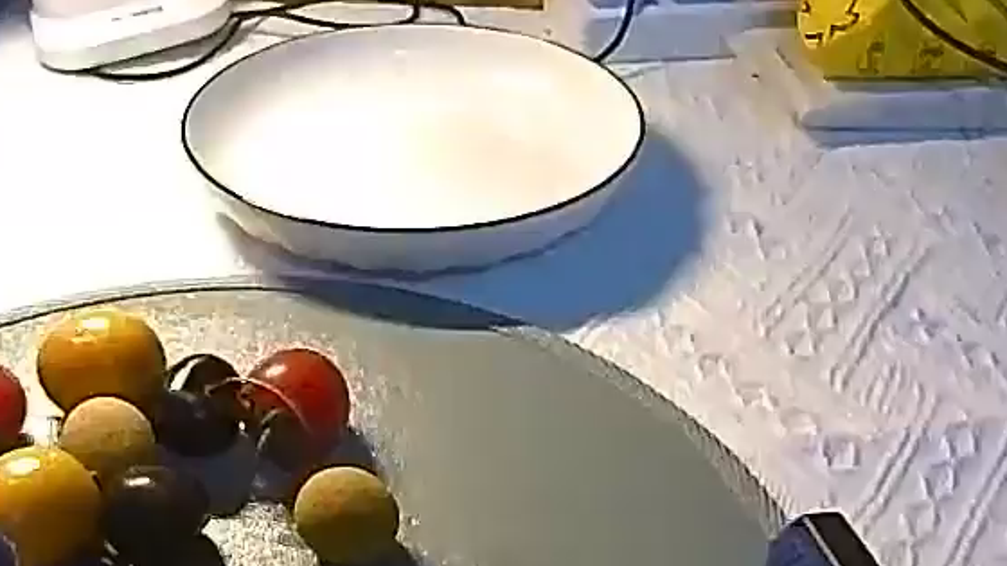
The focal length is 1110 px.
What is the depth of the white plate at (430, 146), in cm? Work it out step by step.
True size ~ 17.0 cm
Edges: (186, 148), (641, 148)
Size in pixels = 641 - 186 = 455 px
Distance from the camera = focal length * true size / size in pixels = 1110 * 17.0 / 455 = 41.5 cm
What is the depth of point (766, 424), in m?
0.308
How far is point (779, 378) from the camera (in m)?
0.326
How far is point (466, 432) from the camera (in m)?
0.308
